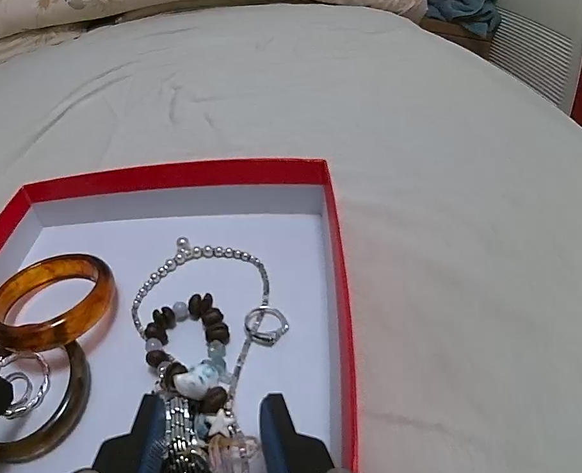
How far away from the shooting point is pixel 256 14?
0.88 meters

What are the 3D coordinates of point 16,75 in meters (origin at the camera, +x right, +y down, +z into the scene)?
(-0.596, -0.406, 0.697)

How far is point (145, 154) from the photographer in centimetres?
31.8

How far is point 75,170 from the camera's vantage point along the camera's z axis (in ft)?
1.01

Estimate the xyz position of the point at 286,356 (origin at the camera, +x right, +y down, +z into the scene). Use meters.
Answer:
(-0.001, 0.052, 0.168)

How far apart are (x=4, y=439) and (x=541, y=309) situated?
0.961 feet

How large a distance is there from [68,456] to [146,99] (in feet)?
1.33

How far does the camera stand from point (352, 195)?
10.55 inches

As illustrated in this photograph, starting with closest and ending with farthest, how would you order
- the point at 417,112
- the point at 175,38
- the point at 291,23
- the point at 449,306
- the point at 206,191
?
the point at 449,306 → the point at 206,191 → the point at 417,112 → the point at 175,38 → the point at 291,23

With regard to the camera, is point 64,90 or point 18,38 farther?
point 18,38

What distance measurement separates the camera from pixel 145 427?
90mm

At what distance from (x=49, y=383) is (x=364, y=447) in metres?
0.15

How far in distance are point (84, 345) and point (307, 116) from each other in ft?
0.93

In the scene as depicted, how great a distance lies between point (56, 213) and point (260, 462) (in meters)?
0.21

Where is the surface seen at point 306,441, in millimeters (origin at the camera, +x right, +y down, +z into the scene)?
(6, 52, 92)

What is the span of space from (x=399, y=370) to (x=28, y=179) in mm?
341

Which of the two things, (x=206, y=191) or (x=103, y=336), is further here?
(x=206, y=191)

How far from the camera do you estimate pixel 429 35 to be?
0.77 m

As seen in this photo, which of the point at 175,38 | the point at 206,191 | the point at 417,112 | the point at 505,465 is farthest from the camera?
the point at 175,38

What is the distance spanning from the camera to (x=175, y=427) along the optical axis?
0.417ft

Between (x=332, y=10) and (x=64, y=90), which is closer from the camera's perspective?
(x=64, y=90)

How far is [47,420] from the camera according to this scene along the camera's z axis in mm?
137

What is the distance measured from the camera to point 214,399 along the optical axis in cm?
13.2
